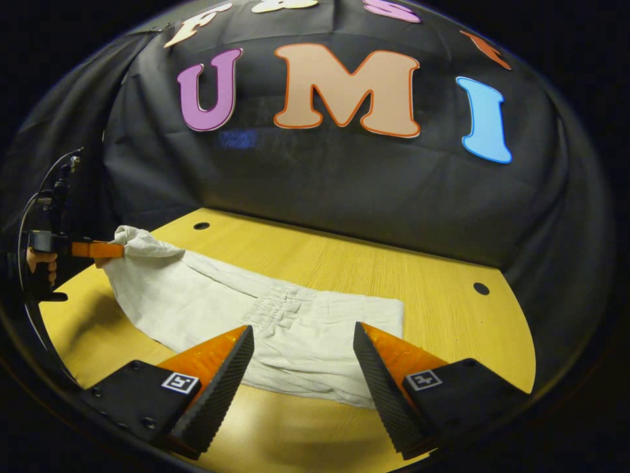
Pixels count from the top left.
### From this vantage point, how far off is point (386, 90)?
38.6 cm

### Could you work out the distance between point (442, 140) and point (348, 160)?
26.5 cm

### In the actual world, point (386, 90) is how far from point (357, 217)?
41.1 cm

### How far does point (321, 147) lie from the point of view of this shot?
50.7 cm

